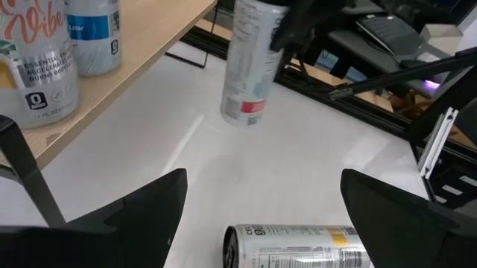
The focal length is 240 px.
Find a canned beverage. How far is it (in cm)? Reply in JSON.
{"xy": [252, 60], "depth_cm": 24.5}
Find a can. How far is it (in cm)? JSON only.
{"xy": [261, 246], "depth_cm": 23.0}
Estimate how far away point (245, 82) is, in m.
0.266
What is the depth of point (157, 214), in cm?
7.8
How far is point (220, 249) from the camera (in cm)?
27.5
